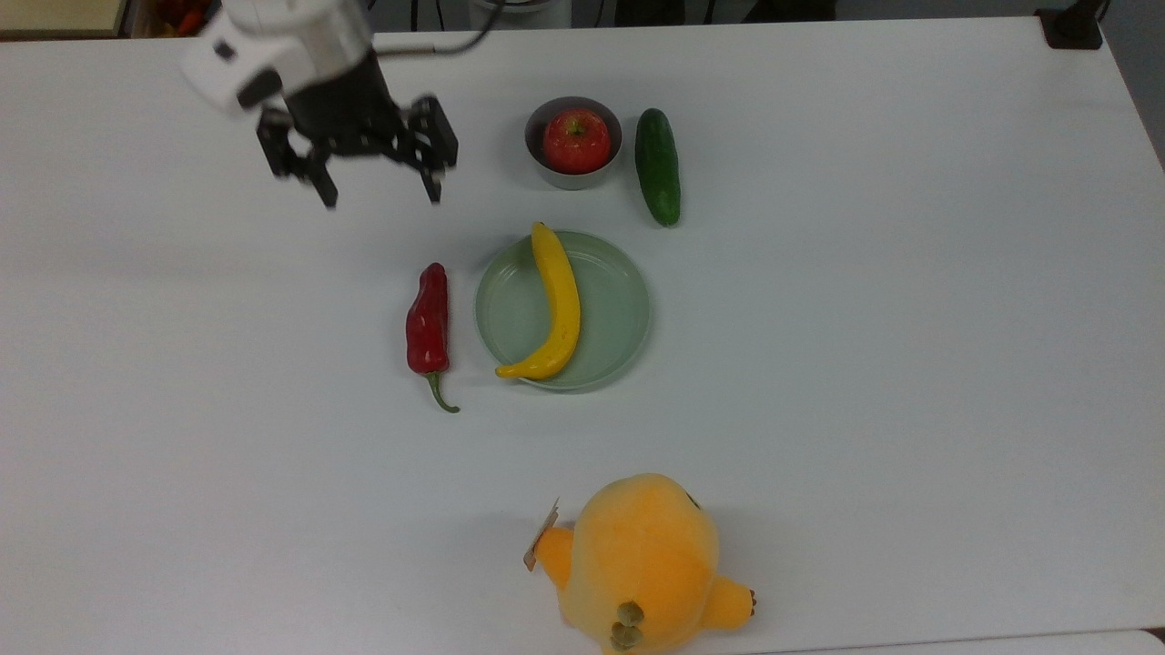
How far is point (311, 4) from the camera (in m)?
0.504
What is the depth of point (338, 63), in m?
0.544
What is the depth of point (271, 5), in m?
0.498
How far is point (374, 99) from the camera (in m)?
0.594
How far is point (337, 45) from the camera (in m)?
0.535
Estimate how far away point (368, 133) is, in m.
0.628
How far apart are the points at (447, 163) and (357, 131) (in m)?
0.074
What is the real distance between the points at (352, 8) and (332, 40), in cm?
2.5
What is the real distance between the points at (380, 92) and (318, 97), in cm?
5.1
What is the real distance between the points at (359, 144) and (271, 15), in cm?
13.9
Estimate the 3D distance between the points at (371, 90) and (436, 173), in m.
0.104
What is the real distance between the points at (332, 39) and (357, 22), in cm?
2.3
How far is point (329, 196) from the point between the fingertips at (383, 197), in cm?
4.5
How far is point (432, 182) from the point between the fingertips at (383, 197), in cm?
5.6
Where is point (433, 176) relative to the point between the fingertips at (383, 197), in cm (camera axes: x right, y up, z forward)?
5.0, 1.3, -3.4
